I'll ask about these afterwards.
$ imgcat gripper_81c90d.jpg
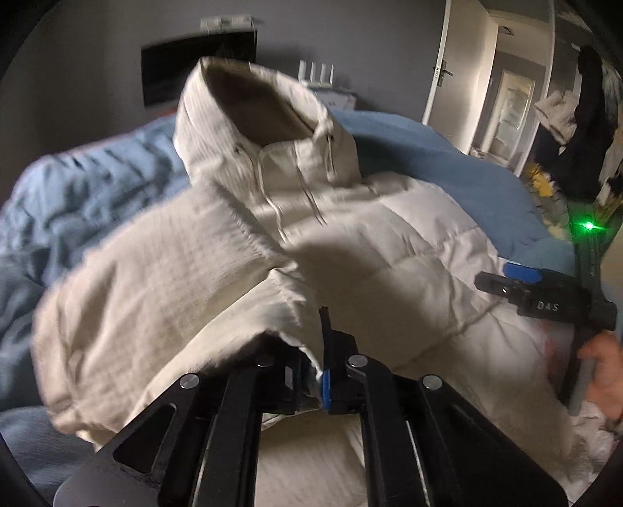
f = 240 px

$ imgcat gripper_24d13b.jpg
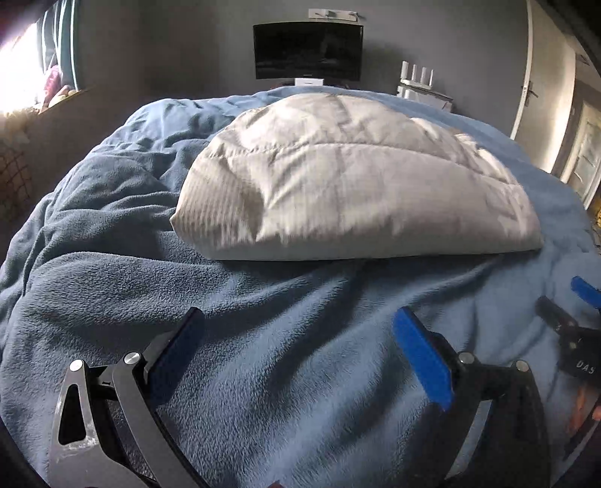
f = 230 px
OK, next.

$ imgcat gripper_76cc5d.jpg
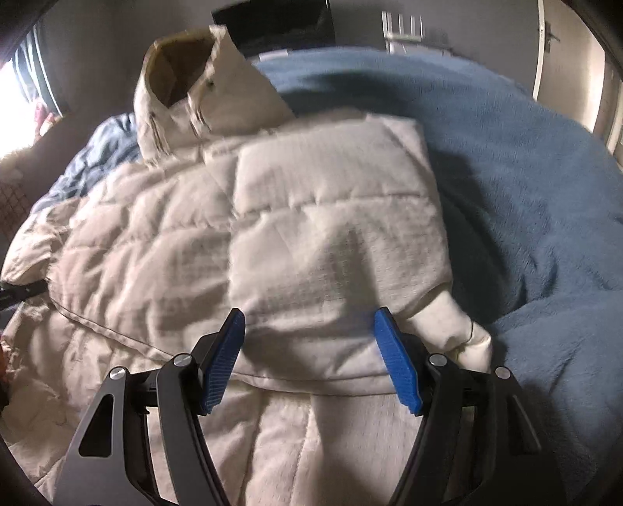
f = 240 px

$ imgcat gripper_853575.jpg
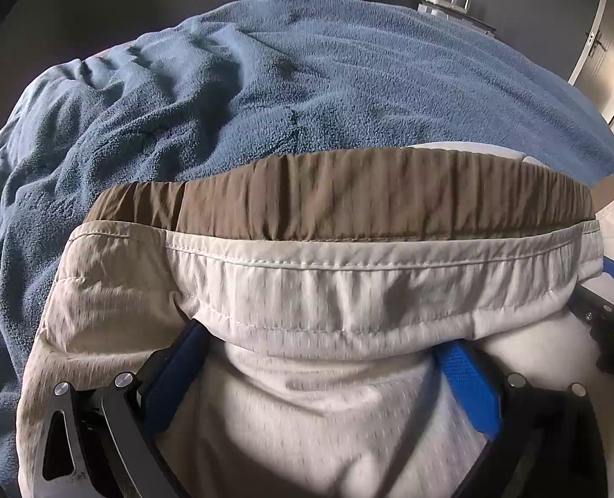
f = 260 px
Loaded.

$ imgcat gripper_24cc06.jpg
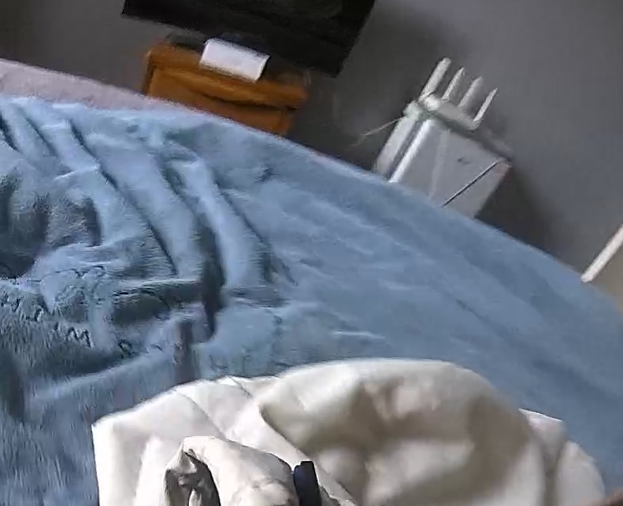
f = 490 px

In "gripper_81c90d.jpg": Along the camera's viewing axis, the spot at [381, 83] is 142 centimetres out.
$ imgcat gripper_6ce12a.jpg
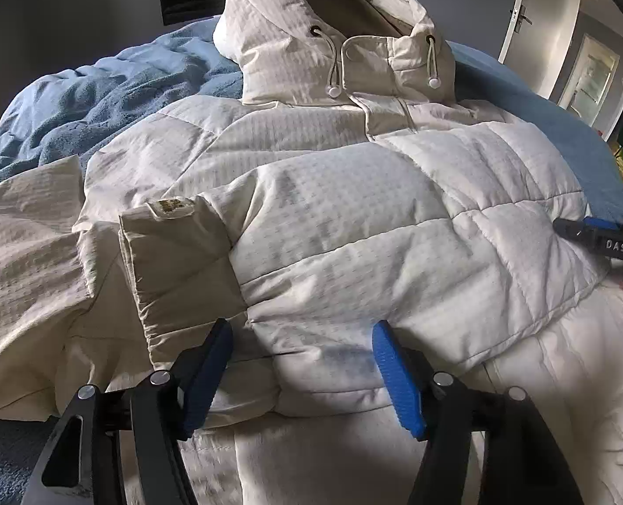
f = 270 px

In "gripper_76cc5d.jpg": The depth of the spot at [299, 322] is 11 centimetres.
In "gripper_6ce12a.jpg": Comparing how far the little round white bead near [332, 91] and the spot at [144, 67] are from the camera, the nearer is the little round white bead near [332, 91].
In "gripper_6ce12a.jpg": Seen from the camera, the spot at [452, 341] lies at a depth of 11 centimetres.
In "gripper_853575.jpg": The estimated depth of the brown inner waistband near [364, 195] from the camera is 8 centimetres.
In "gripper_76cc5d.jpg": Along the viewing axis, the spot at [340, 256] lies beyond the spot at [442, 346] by 3 centimetres.
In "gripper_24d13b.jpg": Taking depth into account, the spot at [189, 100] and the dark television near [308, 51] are 102 centimetres apart.
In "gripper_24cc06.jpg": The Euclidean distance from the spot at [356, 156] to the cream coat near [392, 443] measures 159 centimetres.
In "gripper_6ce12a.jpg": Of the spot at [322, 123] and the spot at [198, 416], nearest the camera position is the spot at [198, 416].
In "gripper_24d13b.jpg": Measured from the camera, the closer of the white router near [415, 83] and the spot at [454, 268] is the spot at [454, 268].
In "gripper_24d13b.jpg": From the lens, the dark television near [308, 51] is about 112 centimetres away.
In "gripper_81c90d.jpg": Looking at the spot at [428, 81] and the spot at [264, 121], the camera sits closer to the spot at [264, 121].
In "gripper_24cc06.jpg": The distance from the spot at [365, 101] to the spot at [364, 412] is 155 centimetres.
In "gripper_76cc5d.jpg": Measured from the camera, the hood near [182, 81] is 30 centimetres away.
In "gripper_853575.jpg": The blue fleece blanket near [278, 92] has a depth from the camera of 20 centimetres.
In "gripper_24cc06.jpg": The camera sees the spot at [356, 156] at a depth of 182 centimetres.
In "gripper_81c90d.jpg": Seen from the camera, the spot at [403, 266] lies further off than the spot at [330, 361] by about 16 centimetres.
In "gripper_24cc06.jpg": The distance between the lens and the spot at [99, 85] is 79 centimetres.
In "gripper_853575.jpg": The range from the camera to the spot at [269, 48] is 23 centimetres.
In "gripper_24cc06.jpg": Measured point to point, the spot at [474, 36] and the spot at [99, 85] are 132 centimetres apart.
